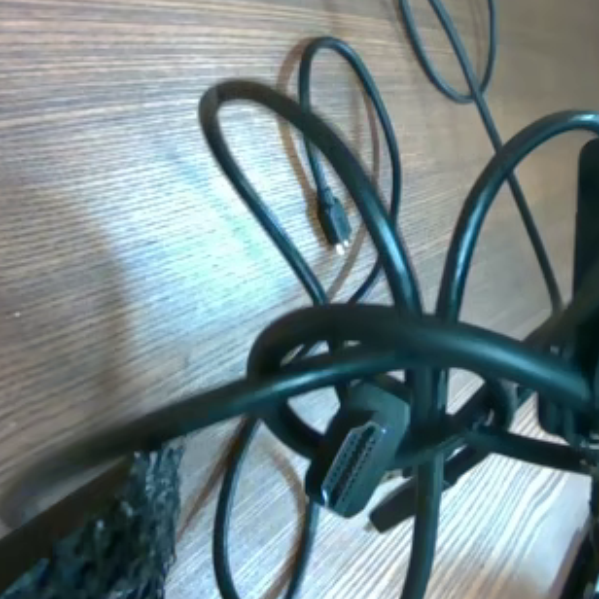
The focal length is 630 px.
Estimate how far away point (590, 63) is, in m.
0.797
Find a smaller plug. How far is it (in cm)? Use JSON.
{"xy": [331, 216], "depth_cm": 31.9}
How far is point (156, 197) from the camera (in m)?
0.238
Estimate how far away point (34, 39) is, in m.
0.203
